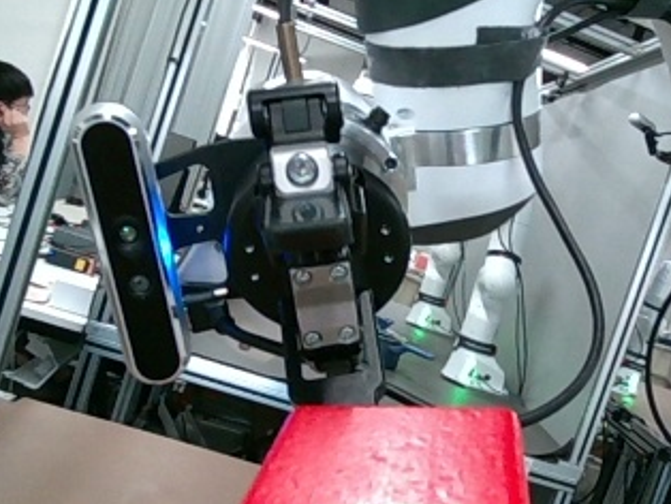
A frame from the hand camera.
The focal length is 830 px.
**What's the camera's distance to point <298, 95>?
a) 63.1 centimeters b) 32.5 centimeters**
b

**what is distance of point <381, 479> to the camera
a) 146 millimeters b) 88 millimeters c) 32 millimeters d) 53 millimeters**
a

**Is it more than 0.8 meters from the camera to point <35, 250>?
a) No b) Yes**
b

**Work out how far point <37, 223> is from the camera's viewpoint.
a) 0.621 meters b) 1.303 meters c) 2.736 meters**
b

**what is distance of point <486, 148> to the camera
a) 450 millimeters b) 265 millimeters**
a

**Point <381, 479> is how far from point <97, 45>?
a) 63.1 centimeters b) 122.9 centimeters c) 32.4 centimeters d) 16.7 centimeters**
b

